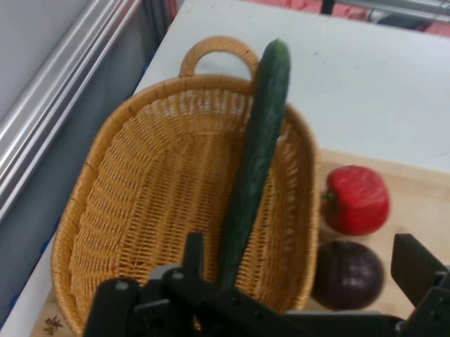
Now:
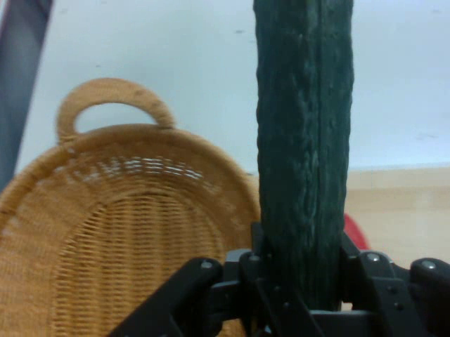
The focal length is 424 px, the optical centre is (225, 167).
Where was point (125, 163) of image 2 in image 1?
[216, 108]
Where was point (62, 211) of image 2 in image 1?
[162, 130]
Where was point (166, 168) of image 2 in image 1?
[245, 118]
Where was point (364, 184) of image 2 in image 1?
[394, 172]
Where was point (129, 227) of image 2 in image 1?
[206, 154]
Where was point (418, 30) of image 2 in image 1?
out of view
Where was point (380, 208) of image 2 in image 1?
[403, 190]
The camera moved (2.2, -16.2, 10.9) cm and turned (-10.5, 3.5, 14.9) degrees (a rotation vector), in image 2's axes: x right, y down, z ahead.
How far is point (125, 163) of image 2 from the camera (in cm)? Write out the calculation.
Same point in image 1: (216, 108)
Lens distortion: small
With the camera's turn undone = (216, 108) rotated by (10.5, -3.5, -14.9) degrees = (163, 34)
Parallax in y = 34 - 163 = -129 px
Pixels from centre = 34 - 167 = -133 px
Depth = (focal length * move down - pixels from centre * move ahead) / parallax = (424 * (-16.2) - (-133) * 10.9) / (-129) = (-6868.8 - (-1449.7)) / (-129) = -5419.1 / (-129) = 42.0 cm
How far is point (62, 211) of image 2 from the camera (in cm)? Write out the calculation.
Same point in image 1: (162, 130)
Lens distortion: small
With the camera's turn undone = (162, 130) rotated by (10.5, -3.5, -14.9) degrees = (115, 71)
Parallax in y = 71 - 211 = -140 px
Pixels from centre = 71 - 167 = -96 px
Depth = (focal length * move down - pixels from centre * move ahead) / parallax = (424 * (-16.2) - (-96) * 10.9) / (-140) = (-6868.8 - (-1046.4)) / (-140) = -5822.4 / (-140) = 41.6 cm
